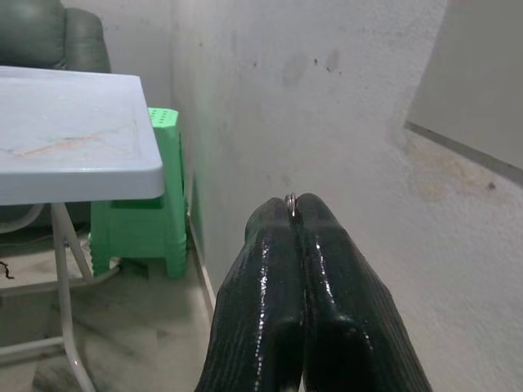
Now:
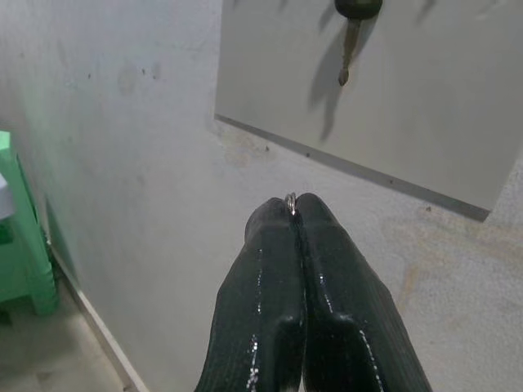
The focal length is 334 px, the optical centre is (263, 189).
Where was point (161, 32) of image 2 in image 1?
[351, 12]
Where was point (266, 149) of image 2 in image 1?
[490, 186]
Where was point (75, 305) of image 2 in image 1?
[198, 278]
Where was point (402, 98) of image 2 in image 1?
out of view
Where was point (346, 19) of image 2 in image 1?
out of view
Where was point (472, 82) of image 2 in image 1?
out of view
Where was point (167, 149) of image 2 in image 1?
[324, 154]
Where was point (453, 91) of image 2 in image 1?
out of view
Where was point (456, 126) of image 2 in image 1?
out of view
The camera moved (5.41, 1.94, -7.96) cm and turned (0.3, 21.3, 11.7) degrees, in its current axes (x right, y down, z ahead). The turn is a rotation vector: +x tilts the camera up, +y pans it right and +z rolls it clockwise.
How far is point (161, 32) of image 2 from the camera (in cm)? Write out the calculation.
Match in image 1: (351, 12)
Lens distortion: small
Without the rotation = (351, 12) rotated by (-0.3, -21.3, -11.7) degrees = (188, 14)
Shift in x = 188 - 161 = 27 px
Pixels from centre = 188 - 263 = -75 px
Depth = (focal length · move right - pixels from centre · move ahead) / shift = (334 · 5.41 - (-75) · (-7.96)) / 27 = (1806.94 - 597) / 27 = 1209.94 / 27 = 44.8 cm
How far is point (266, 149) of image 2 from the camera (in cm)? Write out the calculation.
Match in image 1: (490, 186)
Lens distortion: small
Without the rotation = (490, 186) rotated by (-0.3, -21.3, -11.7) degrees = (336, 161)
Shift in x = 336 - 266 = 70 px
Pixels from centre = 336 - 263 = 73 px
Depth = (focal length · move right - pixels from centre · move ahead) / shift = (334 · 5.41 - 73 · (-7.96)) / 70 = (1806.94 - (-581.08)) / 70 = 2388.02 / 70 = 34.1 cm
